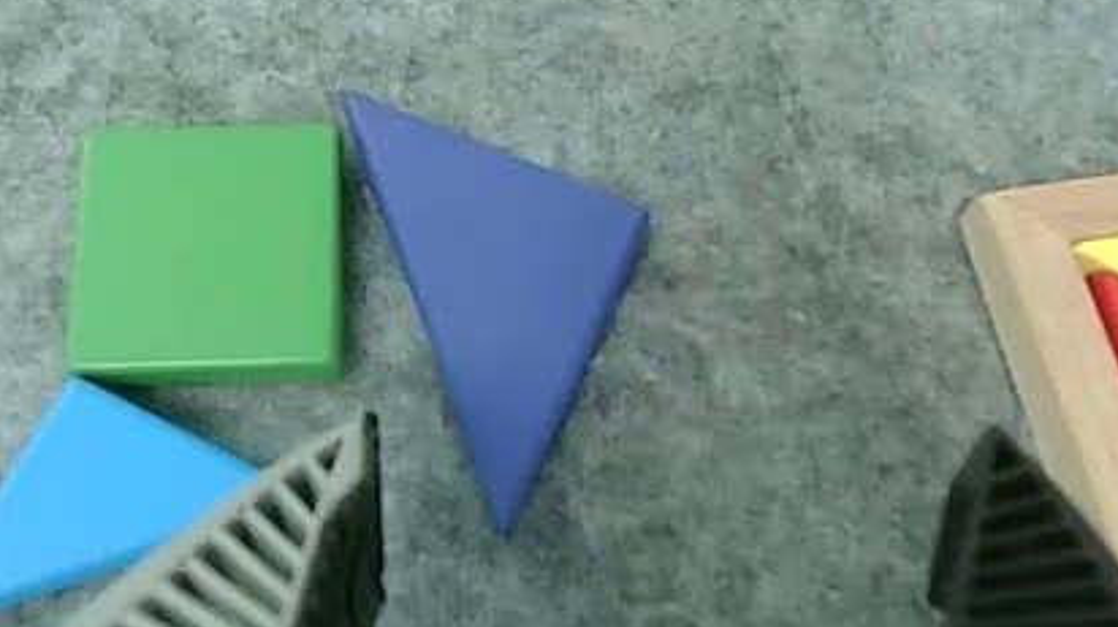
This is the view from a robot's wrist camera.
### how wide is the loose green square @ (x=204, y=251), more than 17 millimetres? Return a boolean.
True

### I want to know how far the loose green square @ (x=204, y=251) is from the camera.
About 16.1 centimetres.

